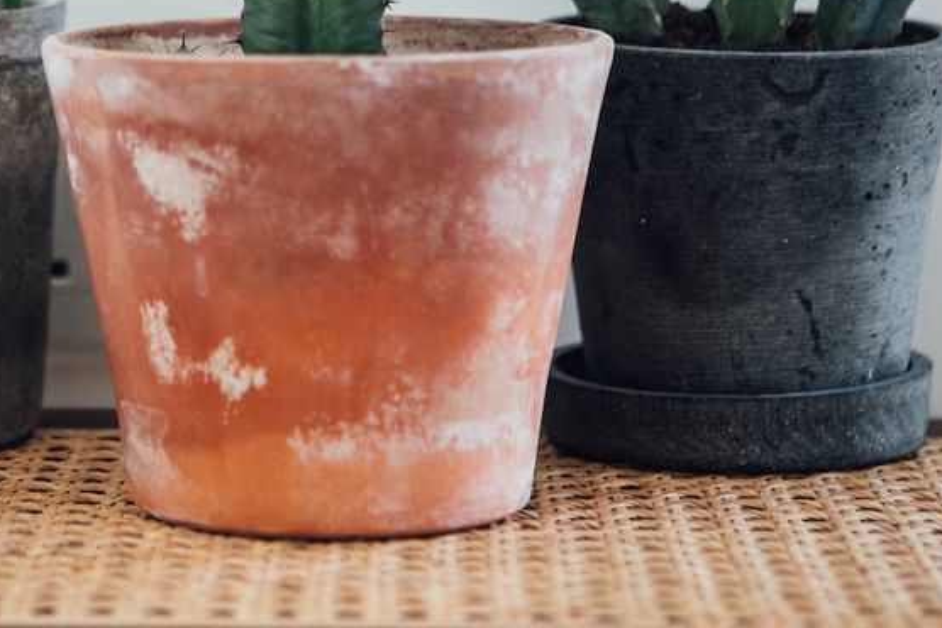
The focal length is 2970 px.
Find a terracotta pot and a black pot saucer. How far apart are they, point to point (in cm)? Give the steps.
Terracotta pot: at (327, 263), depth ≈ 84.4 cm
Black pot saucer: at (737, 422), depth ≈ 92.0 cm
Gap across the image ≈ 14.4 cm
Depth gap = 92.0 - 84.4 = 7.6 cm
Distance = sqrt(gap across the image^2 + depth gap^2) = sqrt(14.4^2 + 7.6^2) = 16.3 cm
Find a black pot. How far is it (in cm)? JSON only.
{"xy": [759, 219], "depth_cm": 91.3}
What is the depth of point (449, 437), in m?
0.86
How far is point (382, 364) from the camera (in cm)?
84.9
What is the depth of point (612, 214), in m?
0.93
